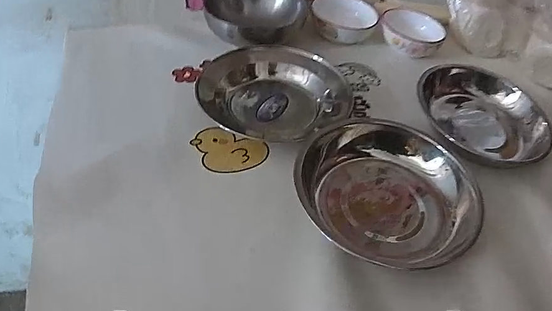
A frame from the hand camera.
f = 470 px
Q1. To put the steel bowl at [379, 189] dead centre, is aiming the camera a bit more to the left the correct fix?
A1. no

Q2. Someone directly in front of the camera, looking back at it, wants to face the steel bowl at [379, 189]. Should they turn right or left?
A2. left

